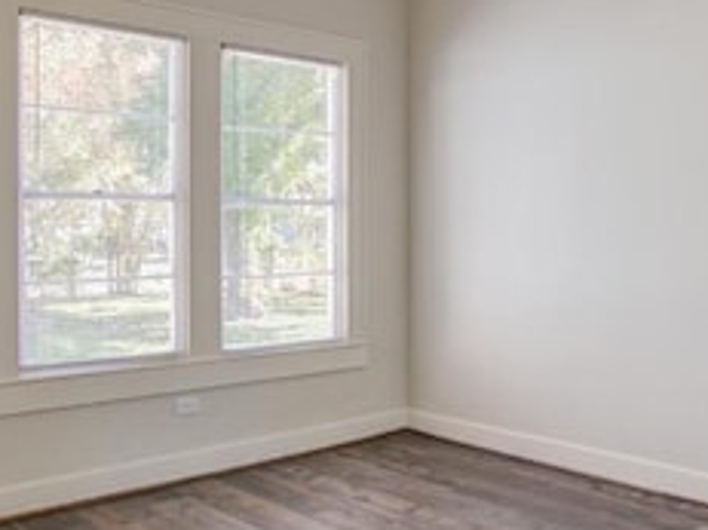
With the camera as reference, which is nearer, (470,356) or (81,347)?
(81,347)

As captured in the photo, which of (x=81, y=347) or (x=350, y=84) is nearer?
(x=81, y=347)

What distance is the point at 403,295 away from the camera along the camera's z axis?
5411 mm

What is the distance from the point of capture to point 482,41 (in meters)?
4.89

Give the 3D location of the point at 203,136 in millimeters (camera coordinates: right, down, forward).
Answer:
(-758, -659, 4364)

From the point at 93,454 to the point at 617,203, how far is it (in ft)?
9.18

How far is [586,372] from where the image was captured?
14.7 ft

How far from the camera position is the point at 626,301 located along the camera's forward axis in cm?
430

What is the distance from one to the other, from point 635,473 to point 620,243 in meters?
1.13

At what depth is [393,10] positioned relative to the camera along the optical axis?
5.25 m

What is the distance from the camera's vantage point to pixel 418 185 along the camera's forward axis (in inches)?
210

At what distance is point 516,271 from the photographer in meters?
4.80

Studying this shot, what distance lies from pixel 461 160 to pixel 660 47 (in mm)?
1352

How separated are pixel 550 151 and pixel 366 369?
1688 mm

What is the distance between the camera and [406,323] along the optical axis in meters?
5.43

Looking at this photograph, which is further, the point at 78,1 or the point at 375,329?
the point at 375,329

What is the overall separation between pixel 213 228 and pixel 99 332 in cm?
76

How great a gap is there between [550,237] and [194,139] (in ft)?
6.35

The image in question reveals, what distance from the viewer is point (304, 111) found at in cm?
492

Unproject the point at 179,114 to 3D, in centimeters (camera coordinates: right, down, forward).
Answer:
(-87, -76, 430)

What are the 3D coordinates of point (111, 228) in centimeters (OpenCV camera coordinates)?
(-115, -18, 414)
